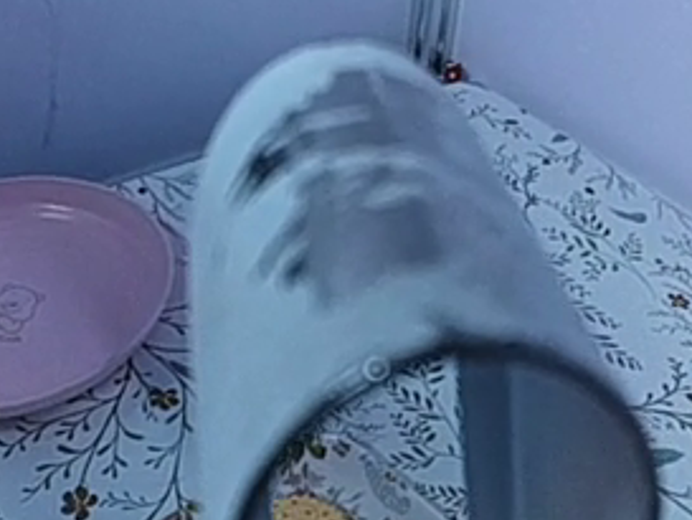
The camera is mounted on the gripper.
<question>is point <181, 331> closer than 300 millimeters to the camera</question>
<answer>no</answer>
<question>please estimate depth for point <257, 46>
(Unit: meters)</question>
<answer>It's about 0.683 meters away.</answer>
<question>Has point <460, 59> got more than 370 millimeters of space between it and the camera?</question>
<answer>yes</answer>
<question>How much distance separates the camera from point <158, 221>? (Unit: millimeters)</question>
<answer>That's 553 millimeters.</answer>
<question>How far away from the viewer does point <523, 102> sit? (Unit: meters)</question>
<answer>0.728 meters.</answer>
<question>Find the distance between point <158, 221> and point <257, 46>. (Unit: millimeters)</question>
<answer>Looks like 202 millimeters.</answer>
